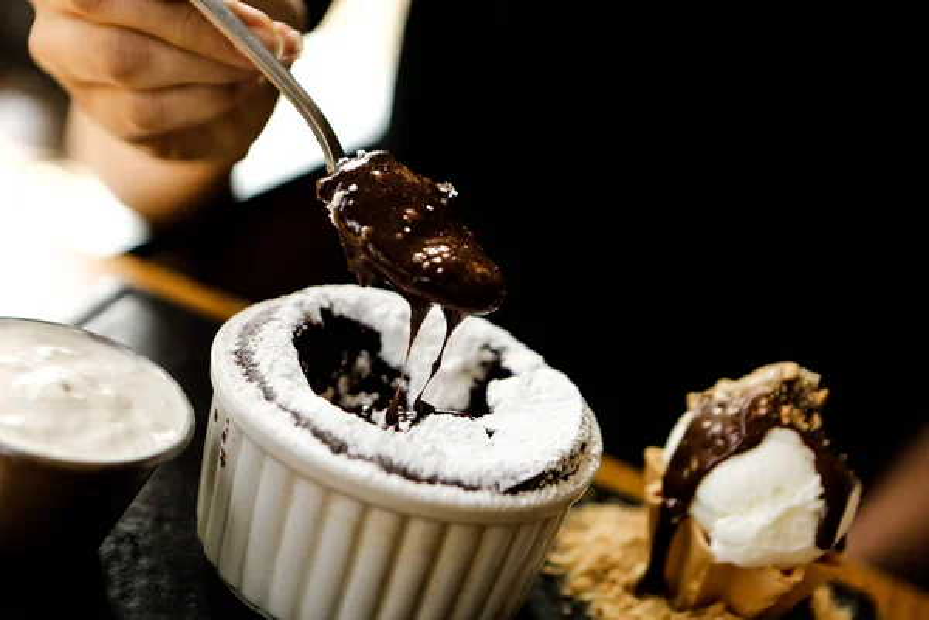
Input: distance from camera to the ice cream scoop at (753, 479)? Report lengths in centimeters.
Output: 29.2
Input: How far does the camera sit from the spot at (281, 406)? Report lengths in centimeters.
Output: 24.7
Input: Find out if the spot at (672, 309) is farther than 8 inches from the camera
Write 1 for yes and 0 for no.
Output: 1
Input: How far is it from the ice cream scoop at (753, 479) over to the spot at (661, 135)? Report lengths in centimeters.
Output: 15.7
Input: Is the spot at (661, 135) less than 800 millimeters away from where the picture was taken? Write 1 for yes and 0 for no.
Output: 1
